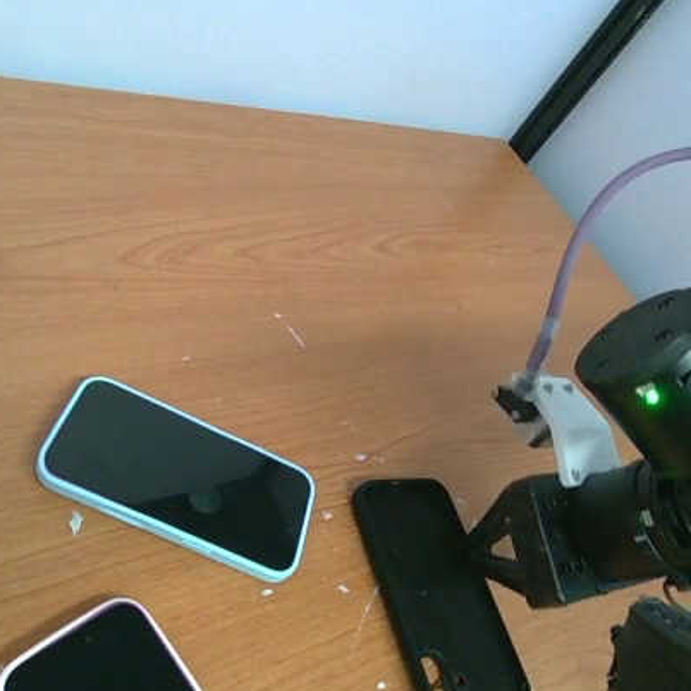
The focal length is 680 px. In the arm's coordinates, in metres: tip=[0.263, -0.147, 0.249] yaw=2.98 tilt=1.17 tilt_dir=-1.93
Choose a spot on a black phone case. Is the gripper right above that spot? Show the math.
Black phone case: pixel (442, 612)
Spot straight below the gripper: below the image
Error right in the image ≈ 0.204 m
Error up in the image ≈ 0.126 m
Image right, in the arm's axes = (cos(yaw), sin(yaw)) = (cos(2.98), sin(2.98)) = (-0.987, 0.161)
Image up, in the arm's axes = (-sin(yaw), cos(yaw)) = (-0.161, -0.987)
Move = error right × image right + error up × image up = 0.204 × (-0.987, 0.161) + 0.126 × (-0.161, -0.987) = (-0.222, -0.092) m
New position = tip + move = (0.263, -0.147) + (-0.222, -0.092) = (0.041, -0.239) m
Distance to move = √((-0.222)² + (-0.092)²) = 0.240 m
Lined up (within 0.02 m)? 0.240 ≥ 0.02, so no
